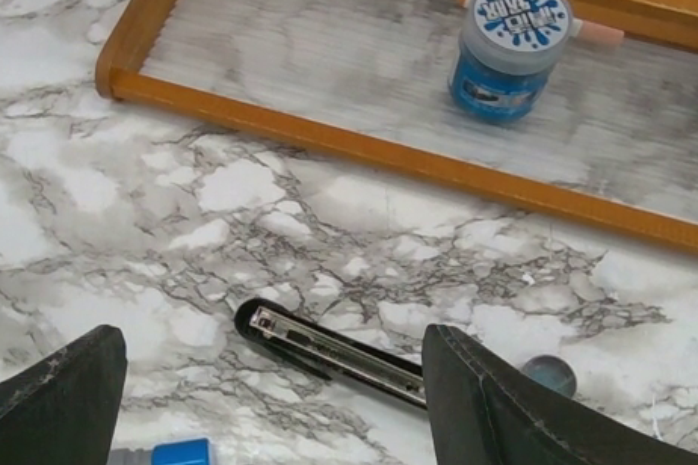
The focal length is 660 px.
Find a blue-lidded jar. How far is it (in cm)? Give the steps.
Position in the image: (512, 38)
Edges: (459, 42), (553, 66)
Size in pixels = sqrt((553 - 459)**2 + (66 - 42)**2) = 97 px
Actual size ~ 6.0 cm
Distance = focal length * actual size / size in pixels = 660 * 6.0 / 97 = 40.8 cm
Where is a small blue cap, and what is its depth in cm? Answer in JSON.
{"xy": [180, 459], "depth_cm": 35.5}
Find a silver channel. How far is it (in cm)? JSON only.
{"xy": [343, 358], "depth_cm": 37.7}
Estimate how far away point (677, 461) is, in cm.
7.3
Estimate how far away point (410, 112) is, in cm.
46.9
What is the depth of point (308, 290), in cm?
42.1
